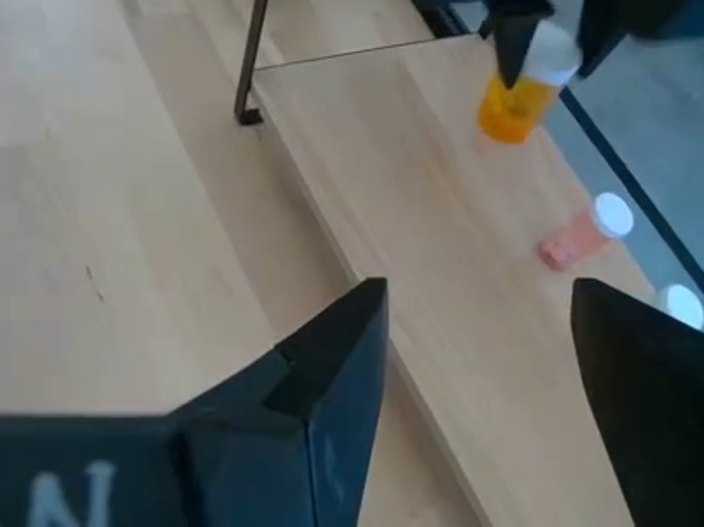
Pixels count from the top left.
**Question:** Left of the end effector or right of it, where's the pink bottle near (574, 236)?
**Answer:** right

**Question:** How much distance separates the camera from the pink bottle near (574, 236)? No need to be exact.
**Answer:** 34cm

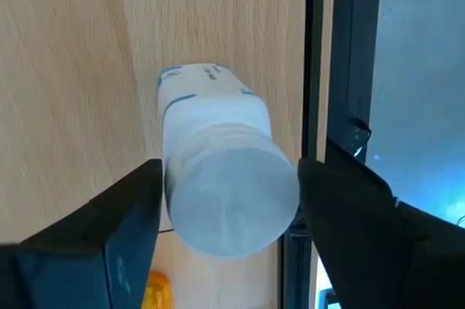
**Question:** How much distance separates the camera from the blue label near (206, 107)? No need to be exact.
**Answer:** 11cm

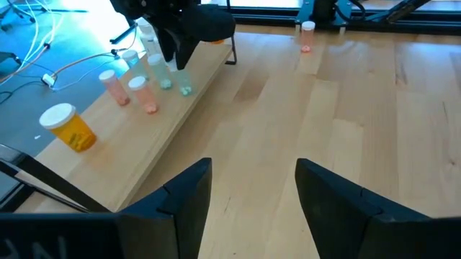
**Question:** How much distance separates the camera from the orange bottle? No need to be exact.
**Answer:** 33cm

